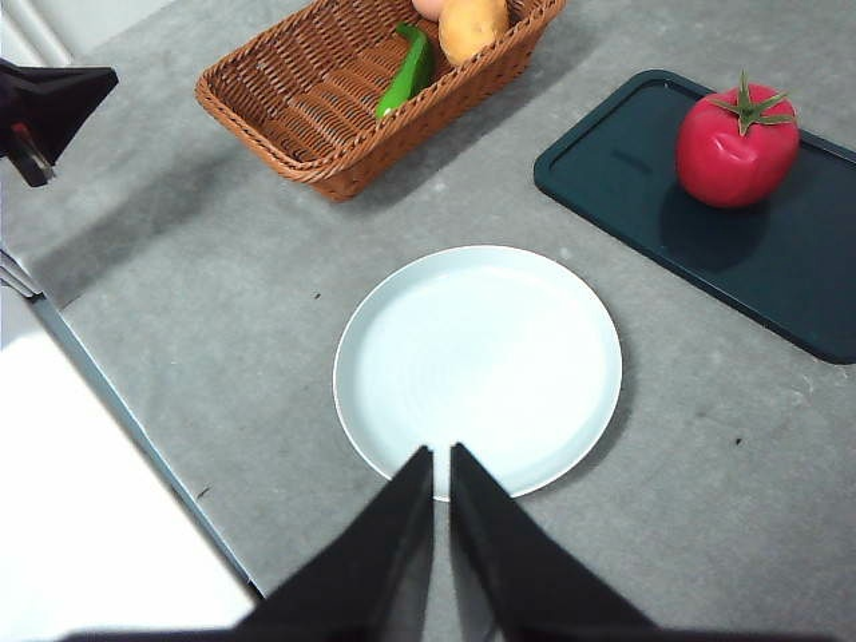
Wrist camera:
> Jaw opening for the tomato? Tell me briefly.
Best guess: 7.3 centimeters.
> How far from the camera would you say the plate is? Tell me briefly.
That's 40.2 centimeters.
